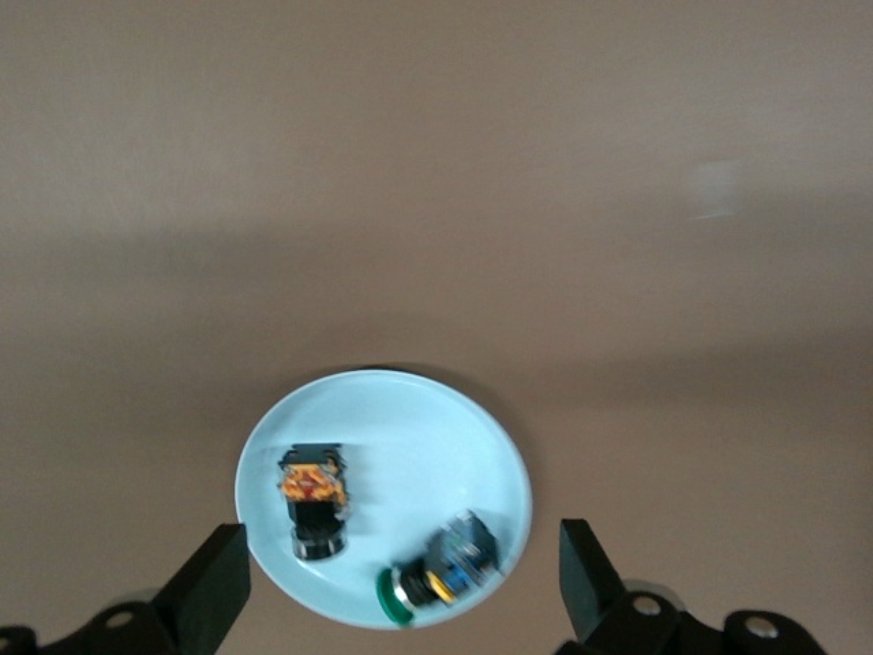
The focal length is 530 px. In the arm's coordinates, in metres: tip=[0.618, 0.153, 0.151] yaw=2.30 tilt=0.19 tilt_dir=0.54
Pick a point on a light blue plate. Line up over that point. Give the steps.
Light blue plate: at (397, 430)
Where the gripper would land: (433, 361)
Gap right in the image ≈ -0.023 m
Gap up in the image ≈ -0.044 m
Image right, in the arm's axes = (cos(yaw), sin(yaw)) = (cos(2.30), sin(2.30)) = (-0.666, 0.746)
Image up, in the arm's axes = (-sin(yaw), cos(yaw)) = (-0.746, -0.666)
Move = gap right × image right + gap up × image up = -0.023 × (-0.666, 0.746) + (-0.044) × (-0.746, -0.666) = (0.048, 0.012) m
New position = tip + move = (0.618, 0.153) + (0.048, 0.012) = (0.666, 0.165) m
Distance to move = √(0.048² + 0.012²) = 0.049 m
Lined up already (within 0.02 m)? 0.049 ≥ 0.02, so no
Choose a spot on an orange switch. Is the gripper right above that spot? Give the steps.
Orange switch: at (315, 498)
Where the gripper would land: (433, 361)
Gap right in the image ≈ -0.070 m
Gap up in the image ≈ -0.075 m
Image right, in the arm's axes = (cos(yaw), sin(yaw)) = (cos(2.30), sin(2.30)) = (-0.666, 0.746)
Image up, in the arm's axes = (-sin(yaw), cos(yaw)) = (-0.746, -0.666)
Move = gap right × image right + gap up × image up = -0.070 × (-0.666, 0.746) + (-0.075) × (-0.746, -0.666) = (0.103, -0.002) m
New position = tip + move = (0.618, 0.153) + (0.103, -0.002) = (0.721, 0.151) m
Distance to move = √(0.103² + (-0.002)²) = 0.103 m
Lined up (within 0.02 m)? 0.103 ≥ 0.02, so no
